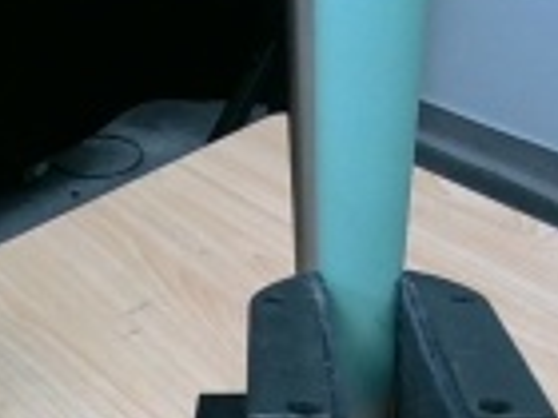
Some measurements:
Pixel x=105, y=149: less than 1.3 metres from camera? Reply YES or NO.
NO.
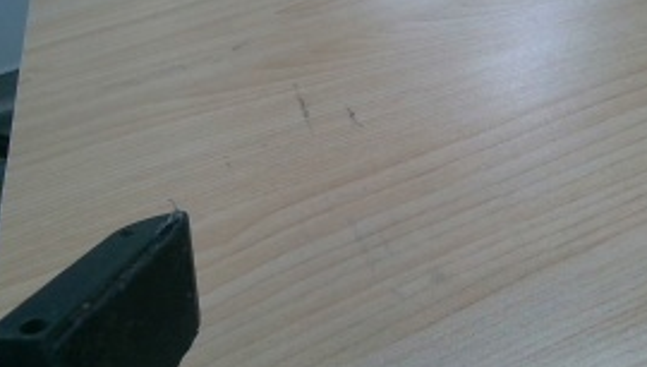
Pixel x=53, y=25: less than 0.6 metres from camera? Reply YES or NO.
YES.
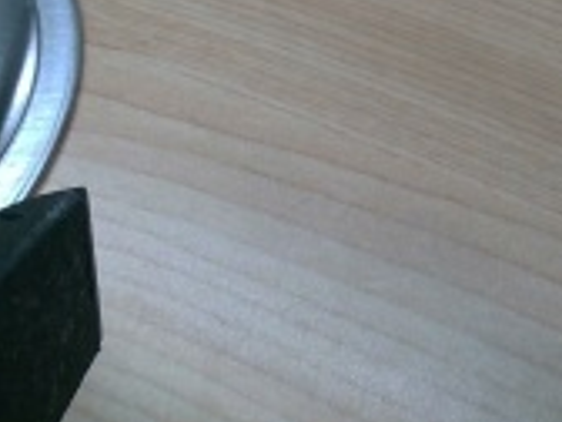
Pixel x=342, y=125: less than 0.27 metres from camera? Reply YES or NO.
YES.
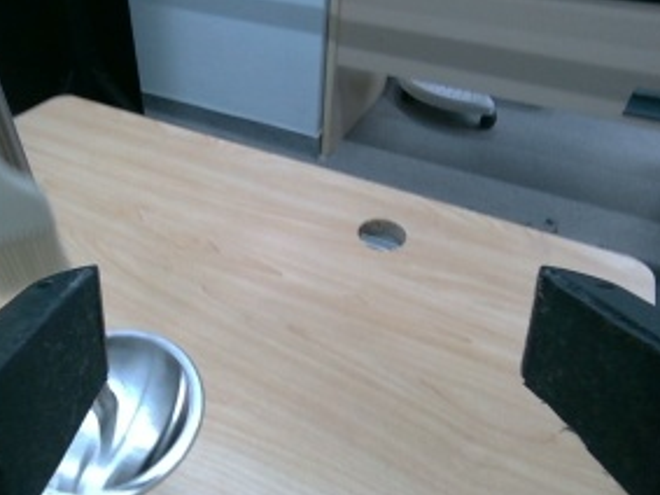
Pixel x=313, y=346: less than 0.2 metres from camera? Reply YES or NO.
NO.
